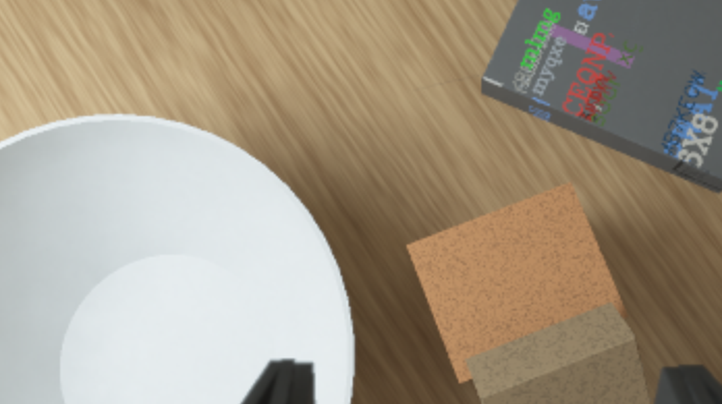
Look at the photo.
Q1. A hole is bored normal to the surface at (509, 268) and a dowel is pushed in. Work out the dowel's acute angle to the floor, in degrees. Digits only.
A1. 90

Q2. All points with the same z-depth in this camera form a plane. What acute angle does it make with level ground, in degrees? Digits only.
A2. 13

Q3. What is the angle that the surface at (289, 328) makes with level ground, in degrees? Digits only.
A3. 51

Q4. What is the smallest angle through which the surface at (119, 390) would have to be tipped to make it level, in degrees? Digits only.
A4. 0

